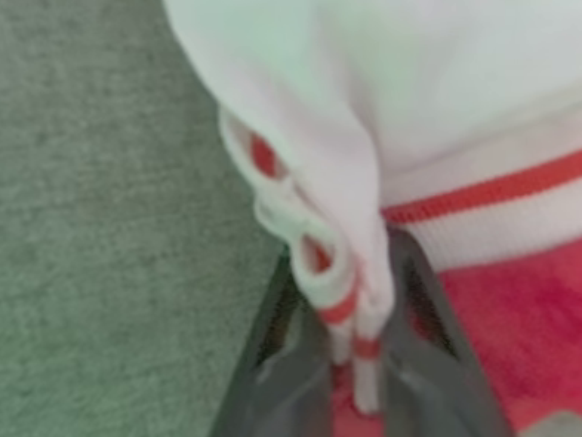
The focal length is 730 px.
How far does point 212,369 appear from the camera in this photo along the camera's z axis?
116 millimetres

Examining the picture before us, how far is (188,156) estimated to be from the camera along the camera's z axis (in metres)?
0.11

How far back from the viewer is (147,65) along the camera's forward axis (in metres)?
0.10

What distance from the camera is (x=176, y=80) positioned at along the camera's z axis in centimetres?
10.4

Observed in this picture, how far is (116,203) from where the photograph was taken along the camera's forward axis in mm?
109

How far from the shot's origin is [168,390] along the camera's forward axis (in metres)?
0.12
